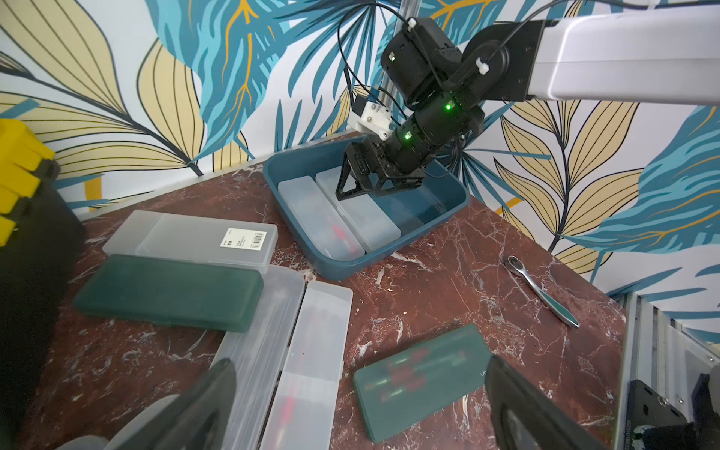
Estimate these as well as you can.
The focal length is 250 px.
<question>Relative to where the hand is now, is the dark green case near x=158, y=291 left or right?</question>
<answer>left</answer>
<question>Tell me how far into the scene the dark green case near x=158, y=291 sits, measured from the camera. Answer in centimeters.</question>
<answer>30.4</answer>
